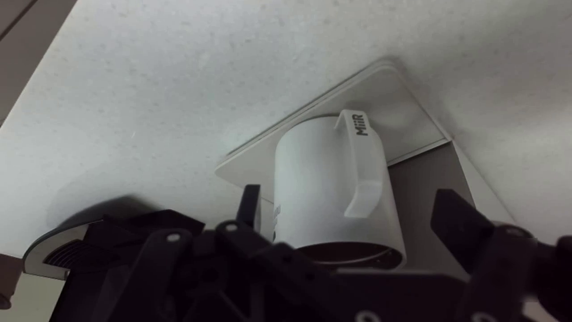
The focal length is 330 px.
**Distance of the mug at pixel column 308, row 179 from the lens? Use a full sentence.**
The mug at pixel column 308, row 179 lies at roughly 20.6 centimetres from the camera.

**Depth of the tray at pixel column 397, row 112 from the viewer? Use a full sentence.**
Measured from the camera, the tray at pixel column 397, row 112 is 23.5 centimetres away.

**Say the depth of the spot at pixel column 326, row 280. Use a full sentence.**
The spot at pixel column 326, row 280 has a depth from the camera of 8.3 centimetres.

**Find the depth of the spot at pixel column 177, row 86. Use a full sentence.**
The distance from the camera to the spot at pixel column 177, row 86 is 24.9 centimetres.

**whether the spot at pixel column 447, row 123 is farther from the viewer than the spot at pixel column 199, row 42
Write 1 for yes and 0 for no.**
1

**How far would I have to move to get from the mug at pixel column 308, row 179 to the tray at pixel column 397, row 112 in a straight line? Use a full sentence.**
distance from the mug at pixel column 308, row 179 to the tray at pixel column 397, row 112 is roughly 8.5 centimetres

